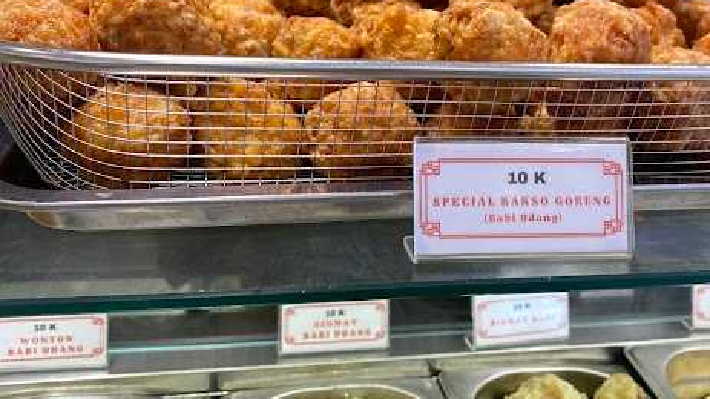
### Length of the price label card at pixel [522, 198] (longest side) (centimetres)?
9.3 cm.

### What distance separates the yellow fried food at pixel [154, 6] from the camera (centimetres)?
51.4 cm.

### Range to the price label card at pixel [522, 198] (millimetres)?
497 mm.

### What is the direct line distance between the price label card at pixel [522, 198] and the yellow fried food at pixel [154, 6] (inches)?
7.3 in.

